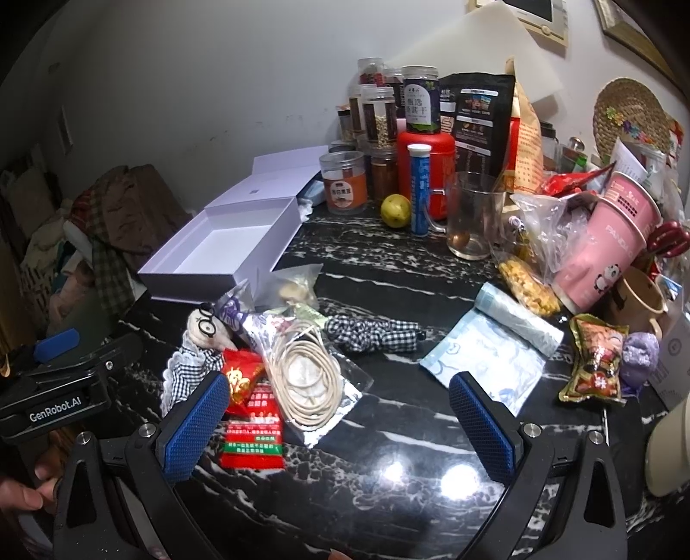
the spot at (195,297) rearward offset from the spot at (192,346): 0.12 m.
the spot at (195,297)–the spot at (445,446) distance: 0.37 m.
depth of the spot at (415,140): 0.35 m.
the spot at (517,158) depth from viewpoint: 0.28 m.
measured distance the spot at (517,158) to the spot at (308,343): 0.37 m.
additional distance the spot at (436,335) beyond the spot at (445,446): 0.09 m.
